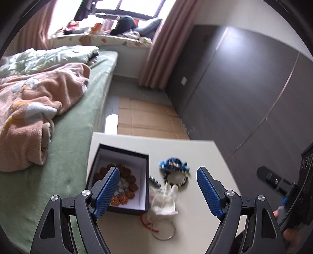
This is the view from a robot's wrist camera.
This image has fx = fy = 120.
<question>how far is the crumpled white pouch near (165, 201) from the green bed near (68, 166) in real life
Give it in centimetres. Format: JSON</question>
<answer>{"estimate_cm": 22.1}</answer>
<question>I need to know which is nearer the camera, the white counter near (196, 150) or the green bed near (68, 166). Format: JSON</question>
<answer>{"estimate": "green bed"}</answer>
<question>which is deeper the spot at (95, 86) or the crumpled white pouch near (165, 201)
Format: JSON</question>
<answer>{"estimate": "spot at (95, 86)"}</answer>
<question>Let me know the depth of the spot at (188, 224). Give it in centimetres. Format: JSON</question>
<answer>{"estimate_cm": 20.8}</answer>
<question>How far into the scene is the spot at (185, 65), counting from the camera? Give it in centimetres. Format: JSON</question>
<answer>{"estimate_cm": 128.9}</answer>
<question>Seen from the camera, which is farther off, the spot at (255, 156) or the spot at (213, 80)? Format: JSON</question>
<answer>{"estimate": "spot at (213, 80)"}</answer>
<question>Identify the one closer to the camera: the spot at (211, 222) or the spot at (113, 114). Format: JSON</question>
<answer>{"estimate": "spot at (211, 222)"}</answer>
